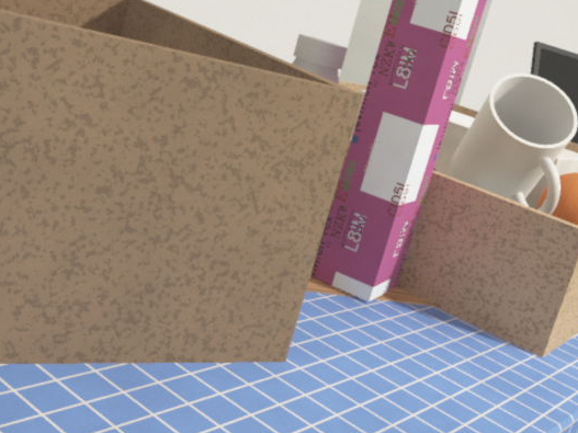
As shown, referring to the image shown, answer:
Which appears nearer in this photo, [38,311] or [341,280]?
[38,311]

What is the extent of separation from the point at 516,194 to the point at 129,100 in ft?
1.54

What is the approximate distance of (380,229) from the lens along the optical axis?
43.9 centimetres

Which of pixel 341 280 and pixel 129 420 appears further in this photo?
pixel 341 280

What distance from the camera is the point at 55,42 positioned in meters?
0.26

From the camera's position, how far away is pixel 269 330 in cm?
33.9

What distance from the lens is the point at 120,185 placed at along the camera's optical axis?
0.29 meters

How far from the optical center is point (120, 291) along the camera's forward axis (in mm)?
301

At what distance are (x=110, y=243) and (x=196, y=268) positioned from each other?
3.6cm

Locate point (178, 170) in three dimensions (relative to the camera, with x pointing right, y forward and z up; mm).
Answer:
(-40, 294, 17)

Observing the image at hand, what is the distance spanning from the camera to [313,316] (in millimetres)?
409

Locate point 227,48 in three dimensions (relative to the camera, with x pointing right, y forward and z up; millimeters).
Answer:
(-31, 413, 86)

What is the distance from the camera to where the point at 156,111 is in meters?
0.28

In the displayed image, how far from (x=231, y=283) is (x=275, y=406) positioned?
51 mm

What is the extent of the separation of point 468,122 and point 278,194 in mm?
589

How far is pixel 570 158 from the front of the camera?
0.79m
